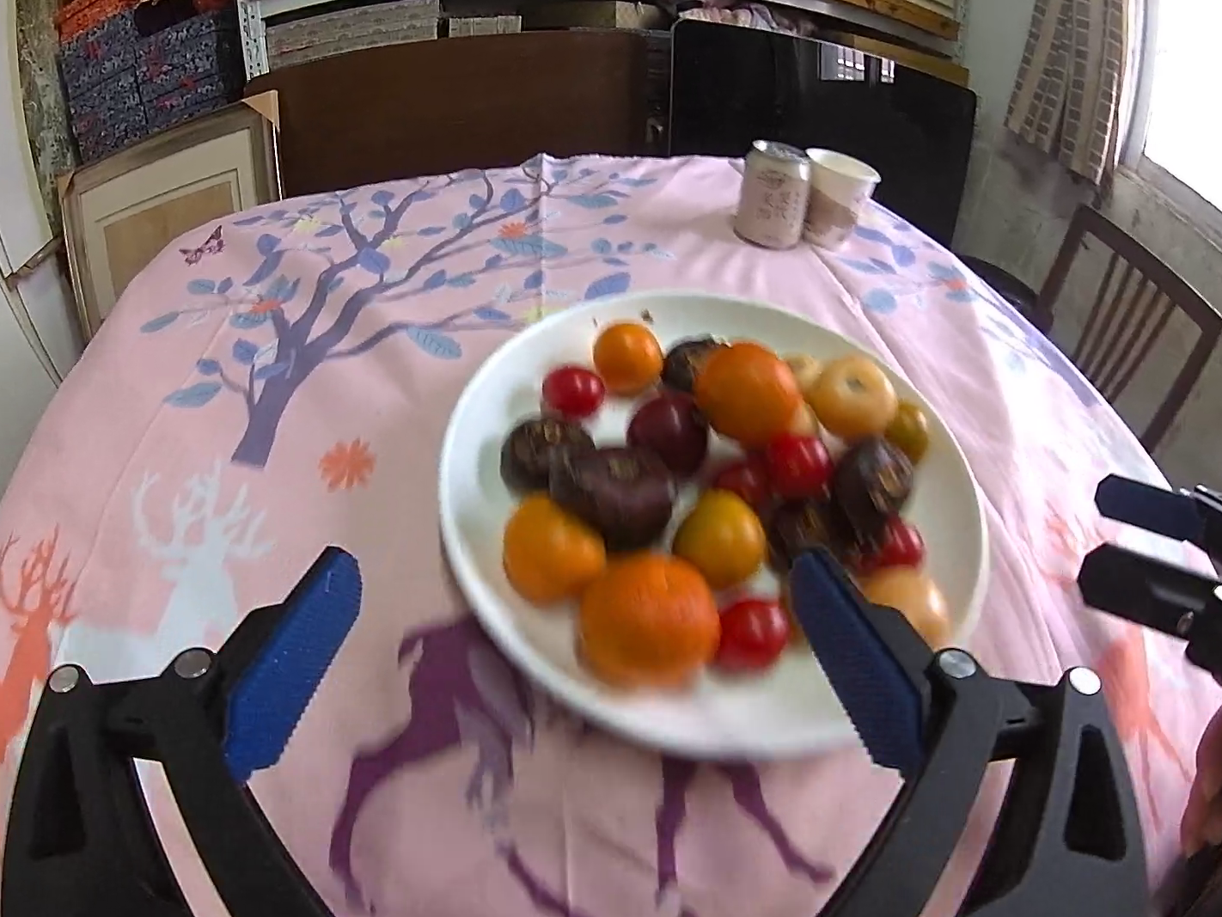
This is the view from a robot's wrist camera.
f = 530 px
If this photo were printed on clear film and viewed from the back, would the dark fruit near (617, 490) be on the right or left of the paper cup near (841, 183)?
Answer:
right
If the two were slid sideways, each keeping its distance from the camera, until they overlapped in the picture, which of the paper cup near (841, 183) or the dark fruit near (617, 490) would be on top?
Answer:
the dark fruit
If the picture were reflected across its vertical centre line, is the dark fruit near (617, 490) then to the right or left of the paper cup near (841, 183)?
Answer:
right
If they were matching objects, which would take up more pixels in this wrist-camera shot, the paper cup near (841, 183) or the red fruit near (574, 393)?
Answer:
the red fruit
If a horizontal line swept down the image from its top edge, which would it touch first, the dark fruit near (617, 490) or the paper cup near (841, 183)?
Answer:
the paper cup
